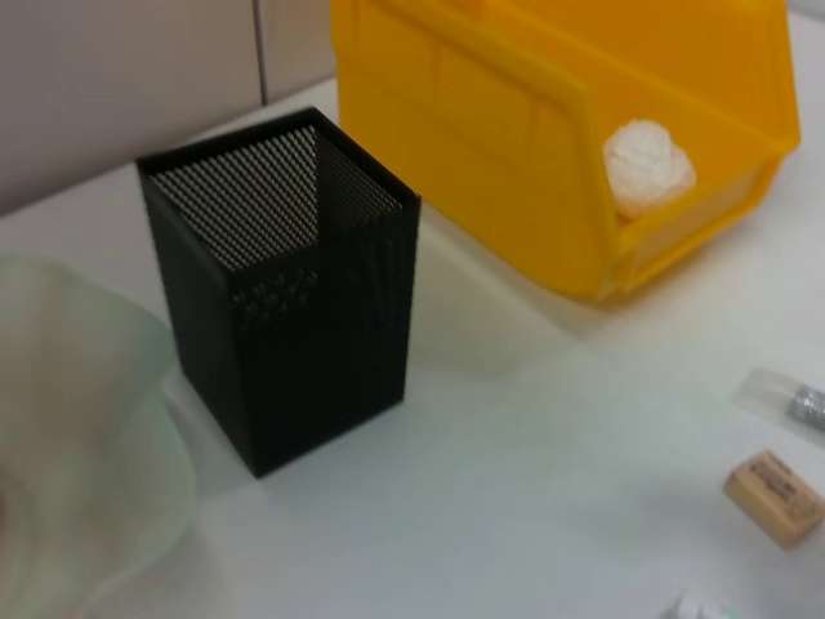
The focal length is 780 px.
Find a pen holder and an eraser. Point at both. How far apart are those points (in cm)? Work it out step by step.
Pen holder: at (284, 323), depth ~ 25.5 cm
Eraser: at (772, 497), depth ~ 29.4 cm
Offset across the image ~ 18.7 cm
Depth offset = 29.4 - 25.5 = 3.9 cm
Distance = sqrt(offset across the image**2 + depth offset**2) = sqrt(18.7**2 + 3.9**2) = 19.1 cm
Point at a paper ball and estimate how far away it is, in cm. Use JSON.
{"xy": [650, 160], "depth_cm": 39.4}
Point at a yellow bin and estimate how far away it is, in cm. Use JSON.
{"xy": [517, 103], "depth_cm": 33.1}
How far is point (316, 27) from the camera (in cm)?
49.5
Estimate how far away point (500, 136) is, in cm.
34.9
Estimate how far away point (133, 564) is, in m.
0.264
